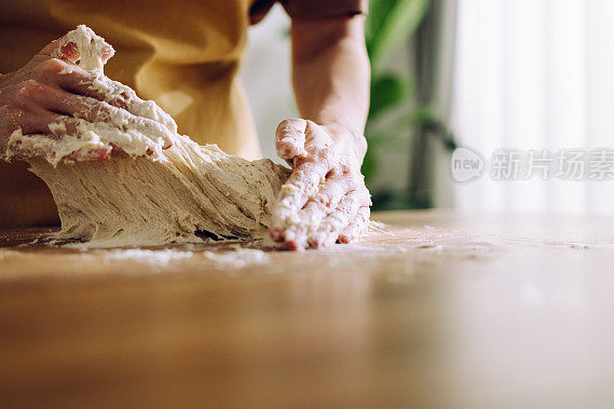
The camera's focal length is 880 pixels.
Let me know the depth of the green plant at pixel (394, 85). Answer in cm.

About 179.4 cm.

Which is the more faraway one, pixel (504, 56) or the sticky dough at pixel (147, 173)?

Pixel (504, 56).

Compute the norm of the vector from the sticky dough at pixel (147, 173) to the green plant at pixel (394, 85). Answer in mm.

About 1251 mm.

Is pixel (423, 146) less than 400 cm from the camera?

Yes.

